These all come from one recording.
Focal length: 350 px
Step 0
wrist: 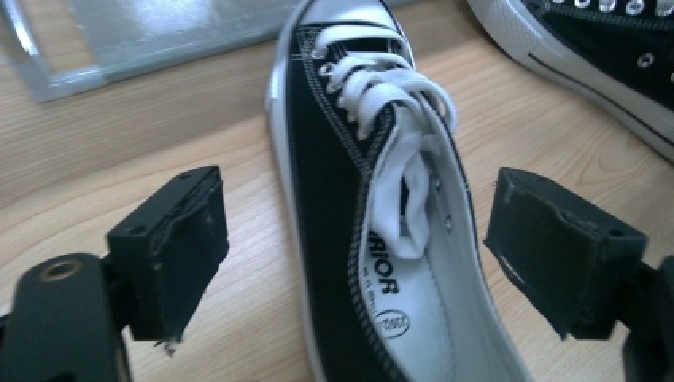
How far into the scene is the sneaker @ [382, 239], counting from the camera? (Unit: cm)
15.3 centimeters
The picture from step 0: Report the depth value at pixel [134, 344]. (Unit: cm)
14.5 centimeters
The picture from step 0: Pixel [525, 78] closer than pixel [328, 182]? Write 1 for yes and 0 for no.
0
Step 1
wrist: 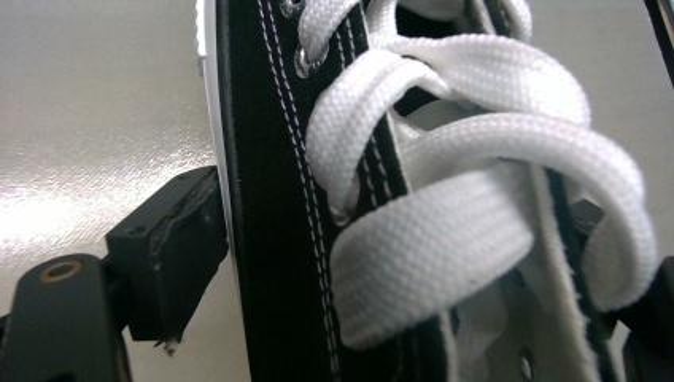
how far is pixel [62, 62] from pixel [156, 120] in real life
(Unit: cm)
5.4 centimeters
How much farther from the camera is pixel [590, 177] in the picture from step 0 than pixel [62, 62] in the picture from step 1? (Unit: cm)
6.9 centimeters
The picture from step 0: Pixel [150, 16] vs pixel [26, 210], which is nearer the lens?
pixel [26, 210]
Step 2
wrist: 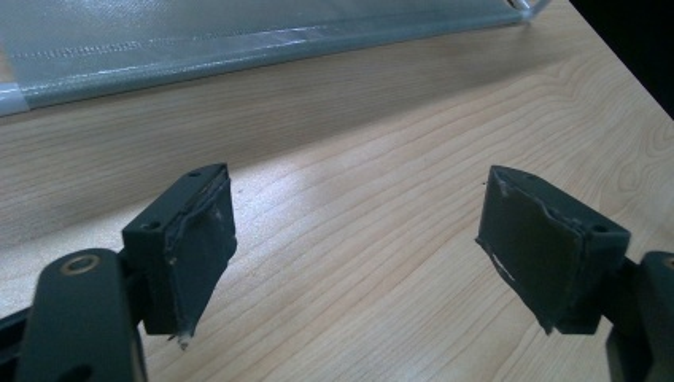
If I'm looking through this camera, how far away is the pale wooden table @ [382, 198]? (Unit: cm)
19.5 centimeters
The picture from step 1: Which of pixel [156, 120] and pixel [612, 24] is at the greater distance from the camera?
pixel [612, 24]
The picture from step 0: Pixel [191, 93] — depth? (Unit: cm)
21.0 centimeters
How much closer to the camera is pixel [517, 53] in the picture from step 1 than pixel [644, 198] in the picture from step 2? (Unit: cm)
25.7 centimeters
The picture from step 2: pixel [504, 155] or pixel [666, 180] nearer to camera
pixel [504, 155]
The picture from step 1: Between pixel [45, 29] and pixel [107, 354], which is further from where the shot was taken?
pixel [45, 29]
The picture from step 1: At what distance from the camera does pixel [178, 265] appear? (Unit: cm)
7.6 centimeters
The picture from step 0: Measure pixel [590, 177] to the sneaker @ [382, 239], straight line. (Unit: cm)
18.6 centimeters
